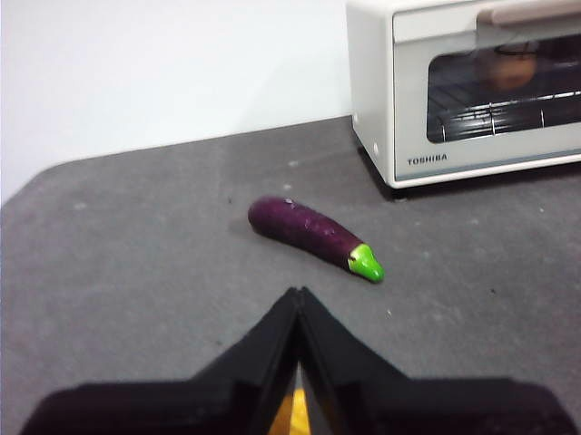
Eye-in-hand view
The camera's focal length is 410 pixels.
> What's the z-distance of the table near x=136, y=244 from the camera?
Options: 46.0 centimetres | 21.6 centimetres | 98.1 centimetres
46.0 centimetres
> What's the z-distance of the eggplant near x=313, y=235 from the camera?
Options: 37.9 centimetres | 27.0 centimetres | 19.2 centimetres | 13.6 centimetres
37.9 centimetres
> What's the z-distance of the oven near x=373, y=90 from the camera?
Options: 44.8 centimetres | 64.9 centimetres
44.8 centimetres
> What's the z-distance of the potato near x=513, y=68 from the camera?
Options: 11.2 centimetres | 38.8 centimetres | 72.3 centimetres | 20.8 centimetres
38.8 centimetres
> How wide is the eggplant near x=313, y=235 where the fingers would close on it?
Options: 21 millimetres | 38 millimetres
38 millimetres
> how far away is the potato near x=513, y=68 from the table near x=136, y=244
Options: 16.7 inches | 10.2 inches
16.7 inches
